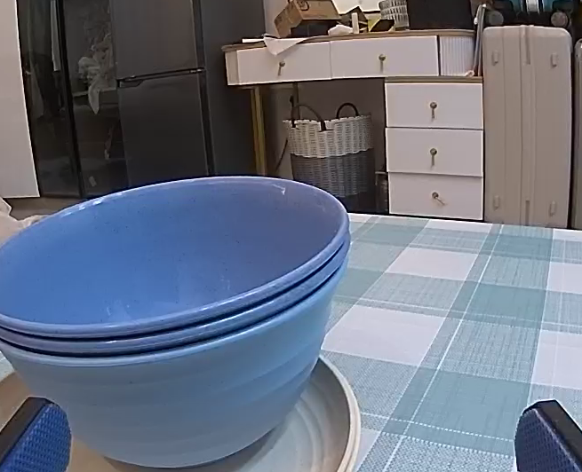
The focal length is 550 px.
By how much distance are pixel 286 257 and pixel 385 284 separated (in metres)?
0.26

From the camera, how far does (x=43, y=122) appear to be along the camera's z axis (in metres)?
3.27

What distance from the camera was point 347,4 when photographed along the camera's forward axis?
243.5 centimetres

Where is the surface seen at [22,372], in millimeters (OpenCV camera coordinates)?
(-108, 54, 196)

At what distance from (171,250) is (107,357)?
0.515ft

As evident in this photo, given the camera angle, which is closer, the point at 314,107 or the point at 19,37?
the point at 314,107

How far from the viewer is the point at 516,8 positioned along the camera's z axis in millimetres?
1795

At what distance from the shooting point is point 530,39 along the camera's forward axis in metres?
1.75

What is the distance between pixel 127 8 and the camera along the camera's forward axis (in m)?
2.50

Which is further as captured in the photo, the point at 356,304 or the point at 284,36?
the point at 284,36

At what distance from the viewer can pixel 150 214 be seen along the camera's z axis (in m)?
0.33

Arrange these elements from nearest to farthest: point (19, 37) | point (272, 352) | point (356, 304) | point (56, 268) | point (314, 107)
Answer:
point (272, 352) < point (56, 268) < point (356, 304) < point (314, 107) < point (19, 37)

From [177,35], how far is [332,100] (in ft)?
2.61

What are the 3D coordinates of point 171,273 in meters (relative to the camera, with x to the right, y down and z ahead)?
(-0.074, 0.023, 0.334)

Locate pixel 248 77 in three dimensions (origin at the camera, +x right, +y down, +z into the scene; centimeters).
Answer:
(-19.0, -70.7, 235.8)

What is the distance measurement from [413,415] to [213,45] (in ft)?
7.78

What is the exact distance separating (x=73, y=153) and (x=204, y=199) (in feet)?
10.47

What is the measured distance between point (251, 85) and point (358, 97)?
1.630ft

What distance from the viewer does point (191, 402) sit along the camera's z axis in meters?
0.20

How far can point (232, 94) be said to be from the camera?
254.4 cm

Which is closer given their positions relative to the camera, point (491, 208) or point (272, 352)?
point (272, 352)

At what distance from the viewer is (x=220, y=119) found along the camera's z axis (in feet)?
8.23

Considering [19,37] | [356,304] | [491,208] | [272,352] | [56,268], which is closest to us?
[272,352]
